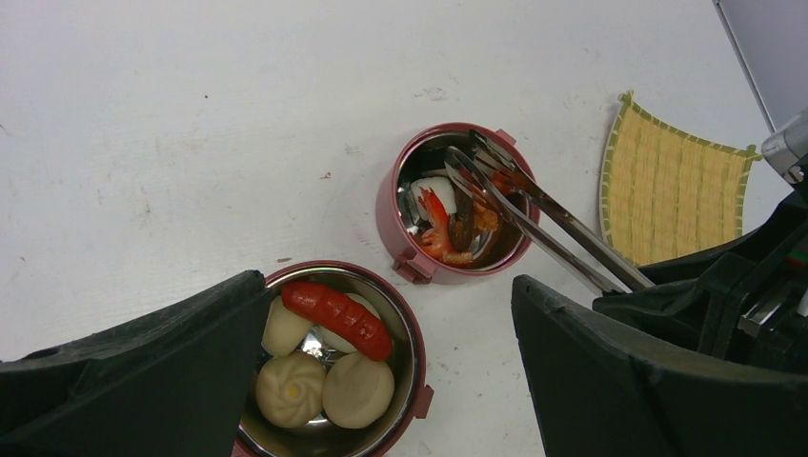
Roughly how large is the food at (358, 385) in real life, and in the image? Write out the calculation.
Physical size: about 5.1 cm
Edge pixels: (344, 426), (369, 359)
Apparent size = sqrt((369 - 344)^2 + (426 - 359)^2) = 72 px
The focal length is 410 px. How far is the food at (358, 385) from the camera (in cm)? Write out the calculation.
Depth = focal length * physical size / apparent size = 410 * 5.1 / 72 = 29.0 cm
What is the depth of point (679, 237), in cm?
50.3
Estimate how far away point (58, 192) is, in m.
0.34
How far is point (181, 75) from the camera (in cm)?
39.4
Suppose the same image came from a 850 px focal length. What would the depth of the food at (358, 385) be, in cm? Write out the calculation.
Depth = focal length * physical size / apparent size = 850 * 5.1 / 72 = 60.2 cm
